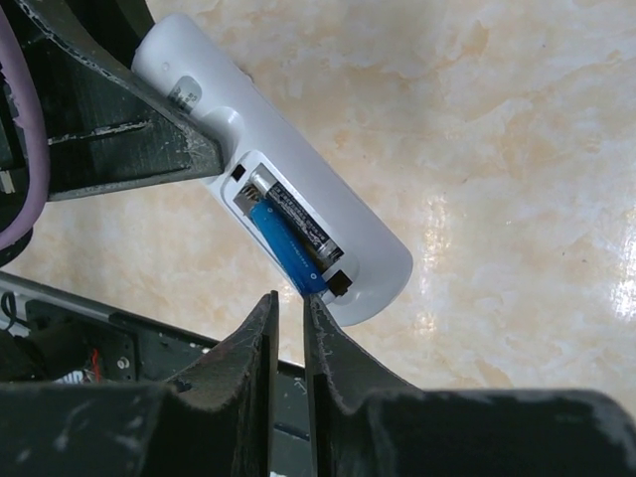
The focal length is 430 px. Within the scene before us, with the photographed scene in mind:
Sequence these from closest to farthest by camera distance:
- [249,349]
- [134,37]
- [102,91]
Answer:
[249,349]
[102,91]
[134,37]

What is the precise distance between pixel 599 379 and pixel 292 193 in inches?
10.73

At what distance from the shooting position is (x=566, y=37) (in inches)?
10.42

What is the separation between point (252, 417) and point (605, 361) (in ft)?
1.01

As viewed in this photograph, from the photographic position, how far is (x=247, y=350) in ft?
0.30

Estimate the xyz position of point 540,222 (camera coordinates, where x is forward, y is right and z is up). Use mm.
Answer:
(292, 149, 11)

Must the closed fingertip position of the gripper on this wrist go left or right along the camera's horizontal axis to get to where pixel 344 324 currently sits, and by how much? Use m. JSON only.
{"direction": "right", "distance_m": 0.019}

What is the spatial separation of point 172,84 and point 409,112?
7.70 inches

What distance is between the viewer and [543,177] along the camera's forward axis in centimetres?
28.6

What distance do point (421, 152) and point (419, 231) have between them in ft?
0.19

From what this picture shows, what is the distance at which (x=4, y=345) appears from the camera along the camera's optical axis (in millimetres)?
417

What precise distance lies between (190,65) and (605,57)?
0.800ft

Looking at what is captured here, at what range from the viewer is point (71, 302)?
519mm

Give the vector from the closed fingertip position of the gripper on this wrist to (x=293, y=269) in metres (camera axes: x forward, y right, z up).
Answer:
(0.006, 0.001, 0.010)

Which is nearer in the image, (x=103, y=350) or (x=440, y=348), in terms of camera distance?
(x=440, y=348)

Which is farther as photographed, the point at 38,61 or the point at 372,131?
the point at 372,131

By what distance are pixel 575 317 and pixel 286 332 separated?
0.756ft

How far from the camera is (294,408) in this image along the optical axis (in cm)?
41.1

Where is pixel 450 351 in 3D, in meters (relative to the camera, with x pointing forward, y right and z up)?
(0.338, 0.103, -0.088)

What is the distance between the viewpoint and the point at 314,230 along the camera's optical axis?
0.15 meters

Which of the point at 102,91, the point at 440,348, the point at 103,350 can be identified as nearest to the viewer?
the point at 102,91

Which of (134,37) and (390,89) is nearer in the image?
(134,37)

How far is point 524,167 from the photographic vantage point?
28.9cm

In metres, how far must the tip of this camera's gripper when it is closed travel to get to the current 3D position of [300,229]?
0.03

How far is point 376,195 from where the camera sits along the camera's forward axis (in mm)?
335

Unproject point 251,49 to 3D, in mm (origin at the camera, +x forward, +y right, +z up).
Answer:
(351, -54, 155)

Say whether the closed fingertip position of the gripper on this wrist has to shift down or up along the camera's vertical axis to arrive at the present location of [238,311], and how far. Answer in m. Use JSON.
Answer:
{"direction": "down", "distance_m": 0.050}
